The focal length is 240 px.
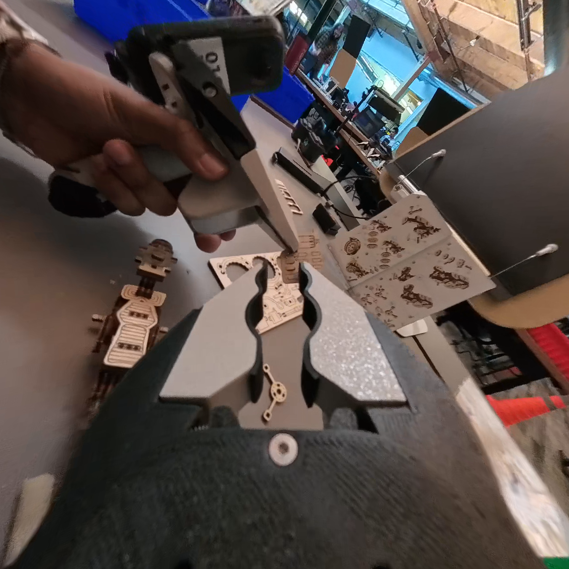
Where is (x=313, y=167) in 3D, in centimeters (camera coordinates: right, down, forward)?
(8.9, -35.5, 72.4)

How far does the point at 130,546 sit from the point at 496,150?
54.0 centimetres

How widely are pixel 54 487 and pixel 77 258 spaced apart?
5.17 inches

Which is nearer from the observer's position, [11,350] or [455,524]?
[455,524]

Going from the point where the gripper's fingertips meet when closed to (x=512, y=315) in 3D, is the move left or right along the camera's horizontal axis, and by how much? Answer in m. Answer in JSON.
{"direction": "right", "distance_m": 0.288}

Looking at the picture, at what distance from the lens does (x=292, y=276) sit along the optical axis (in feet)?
0.514

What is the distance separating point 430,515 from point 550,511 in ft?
1.988

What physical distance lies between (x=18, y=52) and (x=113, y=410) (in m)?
0.191

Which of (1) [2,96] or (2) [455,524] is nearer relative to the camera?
(2) [455,524]

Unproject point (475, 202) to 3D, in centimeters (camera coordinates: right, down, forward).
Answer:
(28.2, -12.1, 35.2)

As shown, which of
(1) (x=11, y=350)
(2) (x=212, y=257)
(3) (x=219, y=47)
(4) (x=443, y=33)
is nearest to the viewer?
(1) (x=11, y=350)

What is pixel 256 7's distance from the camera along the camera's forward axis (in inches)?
37.86

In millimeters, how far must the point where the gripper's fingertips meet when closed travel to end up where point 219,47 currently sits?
166

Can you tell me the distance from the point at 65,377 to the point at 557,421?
5983 millimetres

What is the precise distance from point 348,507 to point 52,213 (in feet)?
0.792

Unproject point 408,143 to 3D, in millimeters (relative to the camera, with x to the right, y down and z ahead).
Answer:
(902, -1025, 1732)

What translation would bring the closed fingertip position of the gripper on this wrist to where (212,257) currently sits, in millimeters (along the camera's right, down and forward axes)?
(-75, -13, 95)

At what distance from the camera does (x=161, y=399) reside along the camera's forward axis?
63mm

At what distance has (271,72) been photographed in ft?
0.649

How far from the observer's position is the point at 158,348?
7.7 centimetres

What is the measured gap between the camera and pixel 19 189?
170 millimetres

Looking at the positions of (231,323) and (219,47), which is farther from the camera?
(219,47)

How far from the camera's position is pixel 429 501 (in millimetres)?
43

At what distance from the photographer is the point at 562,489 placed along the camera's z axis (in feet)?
7.802

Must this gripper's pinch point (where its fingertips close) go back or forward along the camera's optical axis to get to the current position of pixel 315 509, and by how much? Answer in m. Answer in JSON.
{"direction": "back", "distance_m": 0.111}

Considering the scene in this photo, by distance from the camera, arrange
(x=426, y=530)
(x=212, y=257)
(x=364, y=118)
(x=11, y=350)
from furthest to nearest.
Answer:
(x=364, y=118) → (x=212, y=257) → (x=11, y=350) → (x=426, y=530)

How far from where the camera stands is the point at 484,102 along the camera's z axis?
4.866m
